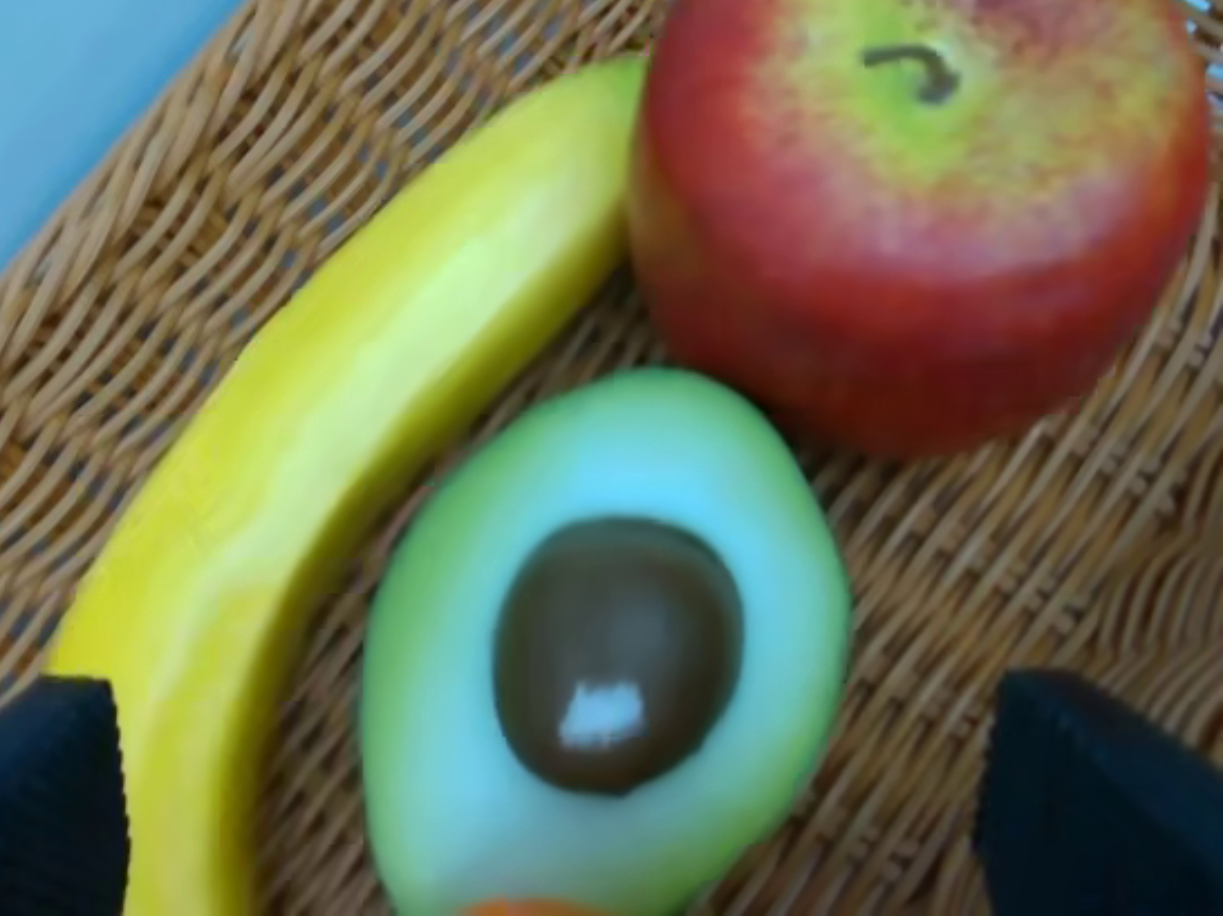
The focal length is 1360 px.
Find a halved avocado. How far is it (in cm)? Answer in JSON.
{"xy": [610, 646], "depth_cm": 16.1}
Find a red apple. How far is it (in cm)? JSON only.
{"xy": [919, 142], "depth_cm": 16.2}
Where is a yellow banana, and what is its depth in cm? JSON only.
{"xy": [350, 424], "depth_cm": 19.4}
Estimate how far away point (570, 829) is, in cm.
16.3
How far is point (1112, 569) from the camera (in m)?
0.21
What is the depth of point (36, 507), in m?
0.21
